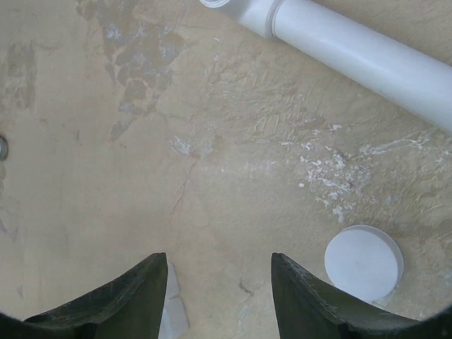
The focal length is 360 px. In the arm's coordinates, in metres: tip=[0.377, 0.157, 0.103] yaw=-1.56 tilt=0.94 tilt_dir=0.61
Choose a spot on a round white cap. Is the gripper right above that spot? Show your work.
Round white cap: pixel (364, 259)
Spot straight below the gripper: (306, 221)
Error right in the image ≈ 0.037 m
Error up in the image ≈ -0.015 m
Image right, in the arm's axes = (cos(yaw), sin(yaw)) = (cos(-1.56), sin(-1.56)) = (0.011, -1.000)
Image up, in the arm's axes = (-sin(yaw), cos(yaw)) = (1.000, 0.011)
Move = error right × image right + error up × image up = 0.037 × (0.011, -1.000) + (-0.015) × (1.000, 0.011) = (-0.015, -0.037) m
New position = tip + move = (0.377, 0.157) + (-0.015, -0.037) = (0.362, 0.120) m
Distance to move = √((-0.015)² + (-0.037)²) = 0.040 m
Lined up (within 0.02 m)? 0.040 ≥ 0.02, so no
